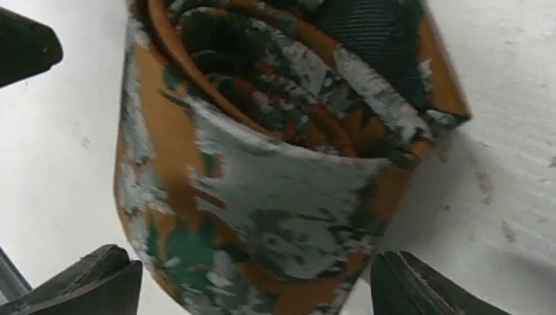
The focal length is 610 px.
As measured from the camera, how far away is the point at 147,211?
6.50 inches

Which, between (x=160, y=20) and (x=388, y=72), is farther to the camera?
(x=388, y=72)

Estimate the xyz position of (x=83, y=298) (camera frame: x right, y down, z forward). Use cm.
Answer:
(-3.4, 2.5, 10.5)

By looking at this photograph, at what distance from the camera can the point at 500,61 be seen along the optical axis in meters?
0.156

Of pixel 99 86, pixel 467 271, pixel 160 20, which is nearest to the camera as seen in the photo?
pixel 160 20

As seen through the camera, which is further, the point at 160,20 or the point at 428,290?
the point at 160,20

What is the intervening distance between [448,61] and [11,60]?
0.148 m

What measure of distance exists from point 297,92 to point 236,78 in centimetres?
1.8

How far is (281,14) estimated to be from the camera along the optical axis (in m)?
0.177

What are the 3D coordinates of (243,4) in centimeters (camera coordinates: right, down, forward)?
(-1.0, -4.3, 17.5)

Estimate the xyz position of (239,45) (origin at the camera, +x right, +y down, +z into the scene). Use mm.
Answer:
(-11, -32, 178)

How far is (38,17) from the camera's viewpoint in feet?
1.205

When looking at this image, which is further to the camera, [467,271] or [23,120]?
[23,120]

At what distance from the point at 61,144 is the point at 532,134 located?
0.939 ft

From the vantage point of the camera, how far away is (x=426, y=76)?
0.165 m

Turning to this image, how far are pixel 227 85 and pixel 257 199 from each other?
0.143 ft

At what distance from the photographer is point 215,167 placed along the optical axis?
14.1 centimetres

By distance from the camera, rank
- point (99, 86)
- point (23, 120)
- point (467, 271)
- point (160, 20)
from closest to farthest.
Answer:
point (160, 20), point (467, 271), point (99, 86), point (23, 120)

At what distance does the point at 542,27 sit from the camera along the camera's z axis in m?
0.147

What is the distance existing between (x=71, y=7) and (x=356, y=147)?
0.738ft

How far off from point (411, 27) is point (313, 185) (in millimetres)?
59

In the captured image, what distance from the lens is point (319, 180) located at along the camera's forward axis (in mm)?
135

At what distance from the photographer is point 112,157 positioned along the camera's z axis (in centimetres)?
31.7
